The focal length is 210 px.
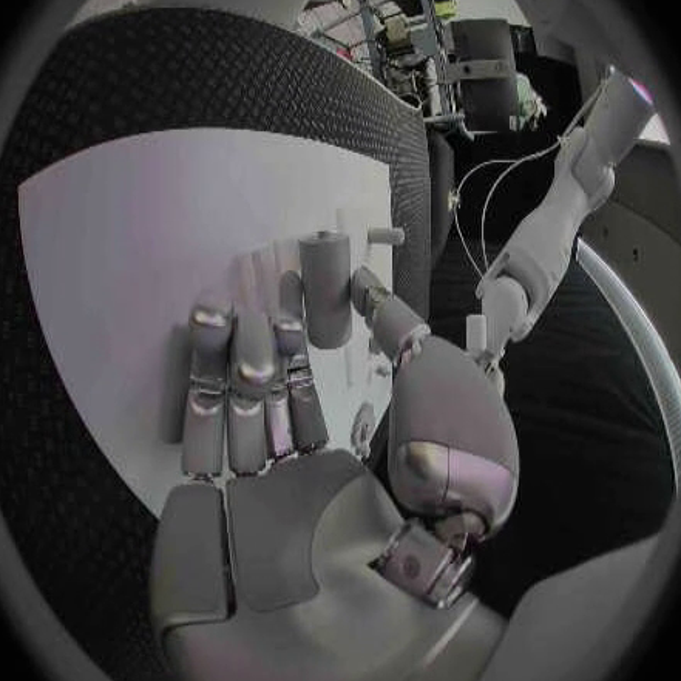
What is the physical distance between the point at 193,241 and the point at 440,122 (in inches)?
48.45

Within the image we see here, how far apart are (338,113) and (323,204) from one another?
9.7cm

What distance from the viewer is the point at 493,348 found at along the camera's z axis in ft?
0.929

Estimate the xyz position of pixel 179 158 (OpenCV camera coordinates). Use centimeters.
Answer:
(-8.3, -7.6, 7.1)

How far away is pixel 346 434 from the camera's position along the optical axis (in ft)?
0.925

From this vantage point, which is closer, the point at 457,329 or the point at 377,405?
the point at 377,405

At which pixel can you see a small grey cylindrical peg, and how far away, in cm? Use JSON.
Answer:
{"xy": [328, 289], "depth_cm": 12.8}

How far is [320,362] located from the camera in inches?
7.94

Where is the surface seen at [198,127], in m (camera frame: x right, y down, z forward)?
(-0.078, -0.094, 0.074)

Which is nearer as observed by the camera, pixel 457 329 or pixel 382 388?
pixel 382 388

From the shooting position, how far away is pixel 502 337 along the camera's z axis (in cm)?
26.9

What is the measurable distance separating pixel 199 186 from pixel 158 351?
0.074 m

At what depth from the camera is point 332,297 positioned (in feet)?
0.427

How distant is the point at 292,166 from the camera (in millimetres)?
133

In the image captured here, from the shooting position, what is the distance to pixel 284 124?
0.397ft

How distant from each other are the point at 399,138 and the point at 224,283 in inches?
15.01

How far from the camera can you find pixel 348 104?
6.96 inches

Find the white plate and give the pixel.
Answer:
[138, 240]

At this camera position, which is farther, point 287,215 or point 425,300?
point 425,300
